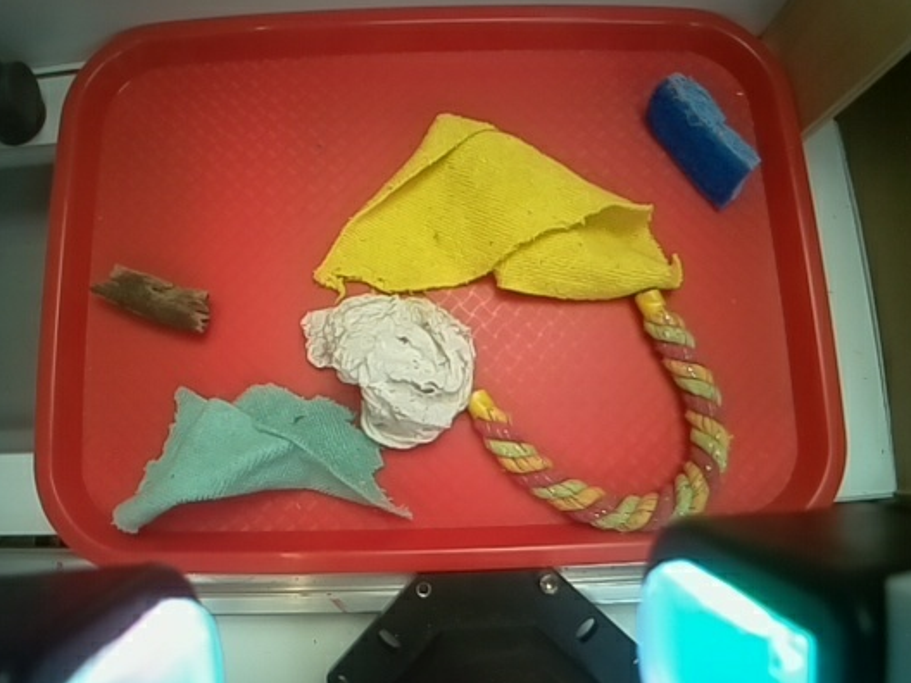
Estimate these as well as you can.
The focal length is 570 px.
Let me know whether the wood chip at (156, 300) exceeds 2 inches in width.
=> Nope
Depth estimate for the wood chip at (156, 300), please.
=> 27.9 centimeters
